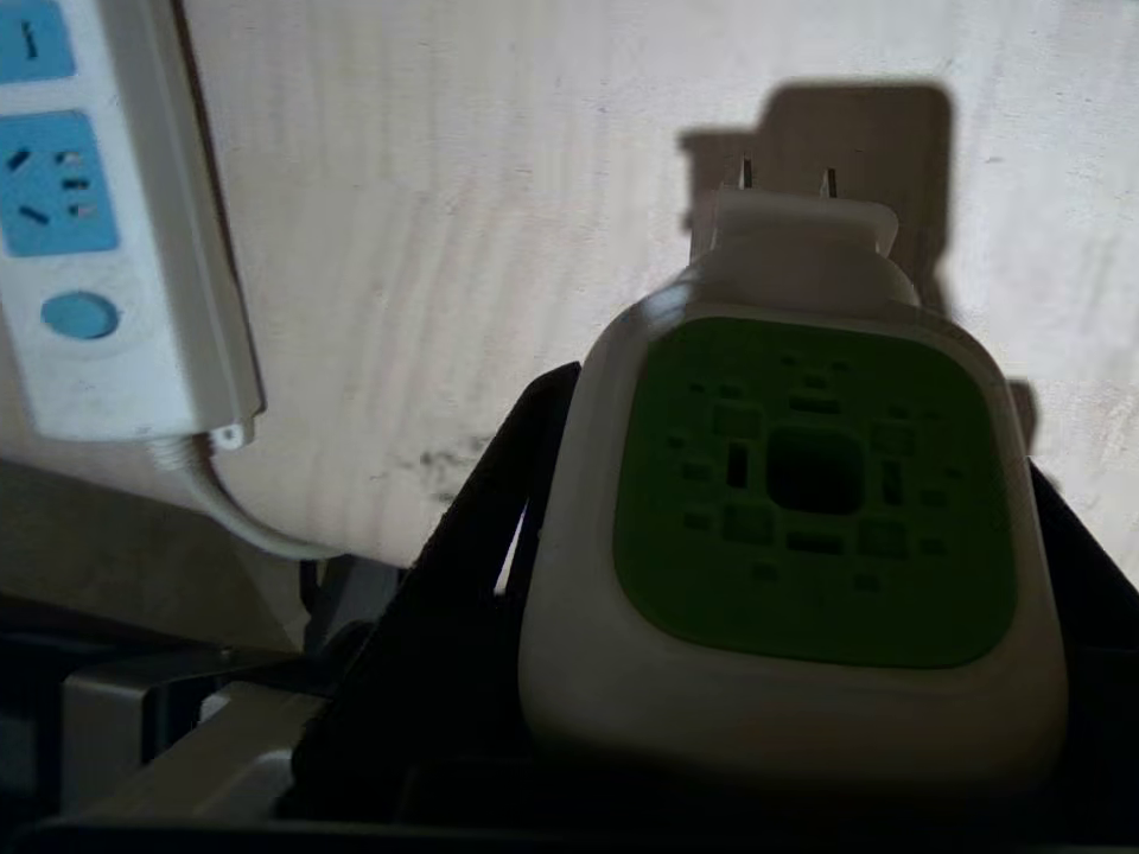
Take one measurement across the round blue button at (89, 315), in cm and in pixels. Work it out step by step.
Real span ≈ 2.2 cm
Edges: (42, 315), (118, 315)
Apparent span = 118 - 42 = 76 px
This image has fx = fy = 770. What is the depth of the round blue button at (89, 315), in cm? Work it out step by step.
Distance from the camera = focal length × real span / apparent span = 770 × 2.2 / 76 = 22.3 cm
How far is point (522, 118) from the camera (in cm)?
20.9
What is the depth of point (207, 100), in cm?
22.0
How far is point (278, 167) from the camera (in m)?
0.224
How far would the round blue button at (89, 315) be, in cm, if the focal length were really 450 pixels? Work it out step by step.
Distance from the camera = focal length × real span / apparent span = 450 × 2.2 / 76 = 13.0 cm
